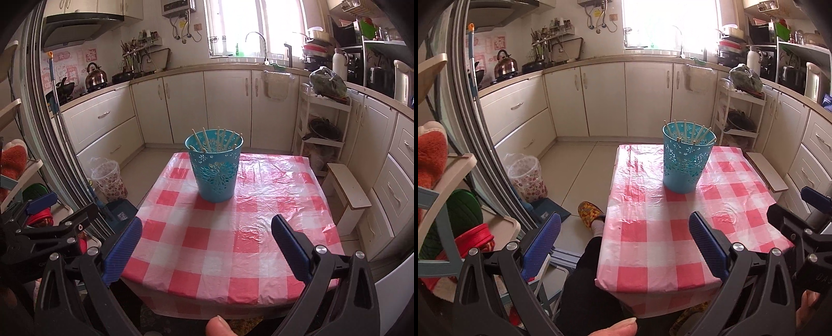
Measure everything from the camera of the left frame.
* **measured depth of the red-and-white checked table at (x=228, y=232):** 13 inches
* **measured depth of the teal cut-out basket at (x=215, y=165):** 13 inches
* **measured depth of the white rack at (x=326, y=142):** 34 inches
* **measured depth of pixel (x=265, y=151):** 54 inches
* **measured depth of pixel (x=225, y=181):** 15 inches
* **measured depth of pixel (x=201, y=94):** 47 inches
* **pixel (x=164, y=164) z-depth:** 56 inches
